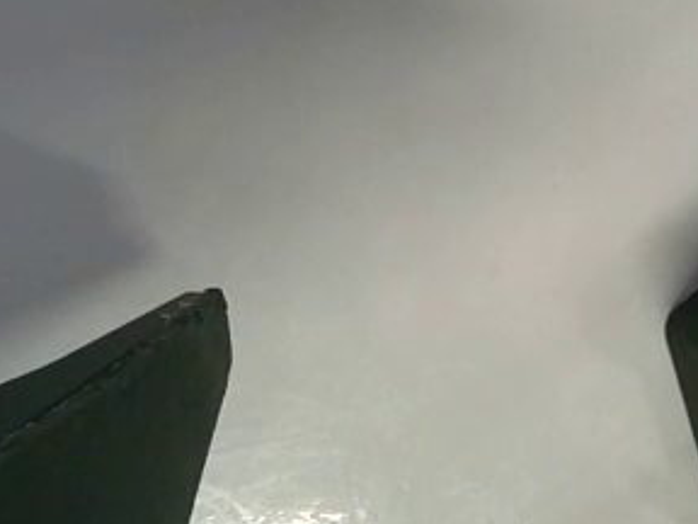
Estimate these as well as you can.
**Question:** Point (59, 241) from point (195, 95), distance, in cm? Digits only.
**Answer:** 3.3

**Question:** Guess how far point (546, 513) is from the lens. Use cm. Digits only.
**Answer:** 23.1

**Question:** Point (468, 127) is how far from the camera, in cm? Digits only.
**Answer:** 19.8

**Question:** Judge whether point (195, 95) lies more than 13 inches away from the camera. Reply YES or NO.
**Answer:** NO

